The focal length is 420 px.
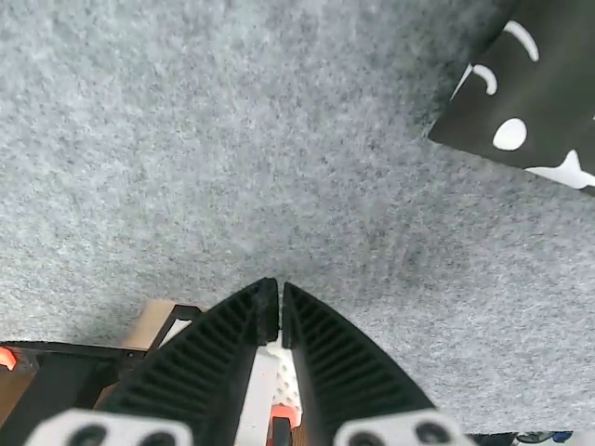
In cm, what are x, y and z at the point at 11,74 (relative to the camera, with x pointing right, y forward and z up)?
(-11.5, 16.3, 5.8)

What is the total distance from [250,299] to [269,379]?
12.9cm

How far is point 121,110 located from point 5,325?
0.635ft

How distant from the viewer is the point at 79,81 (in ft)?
0.531

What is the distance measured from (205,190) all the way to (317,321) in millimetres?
98

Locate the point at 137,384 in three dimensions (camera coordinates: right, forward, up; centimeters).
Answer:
(-3.5, 8.6, -3.3)

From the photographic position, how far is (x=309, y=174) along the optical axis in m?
0.176

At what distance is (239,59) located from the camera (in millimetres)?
150

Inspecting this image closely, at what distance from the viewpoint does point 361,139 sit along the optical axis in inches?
6.45

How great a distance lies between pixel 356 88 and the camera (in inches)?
5.96

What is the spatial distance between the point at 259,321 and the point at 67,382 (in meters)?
0.223

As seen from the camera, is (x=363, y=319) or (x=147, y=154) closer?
(x=147, y=154)

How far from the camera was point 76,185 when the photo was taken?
0.194 metres

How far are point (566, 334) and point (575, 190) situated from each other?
9.4cm

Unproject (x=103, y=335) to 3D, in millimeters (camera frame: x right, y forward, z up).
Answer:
(-129, 268, -71)

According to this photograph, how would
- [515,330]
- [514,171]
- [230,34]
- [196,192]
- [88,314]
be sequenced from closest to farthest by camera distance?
[230,34], [514,171], [196,192], [515,330], [88,314]

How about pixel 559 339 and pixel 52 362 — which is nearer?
pixel 559 339

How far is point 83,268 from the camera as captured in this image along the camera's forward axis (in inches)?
9.07

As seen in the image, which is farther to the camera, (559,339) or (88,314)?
(88,314)

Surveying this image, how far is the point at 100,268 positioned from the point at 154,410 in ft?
0.554

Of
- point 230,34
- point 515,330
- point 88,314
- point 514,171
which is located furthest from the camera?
point 88,314

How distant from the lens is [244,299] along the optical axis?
119mm

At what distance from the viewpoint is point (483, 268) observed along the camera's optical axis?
7.78 inches
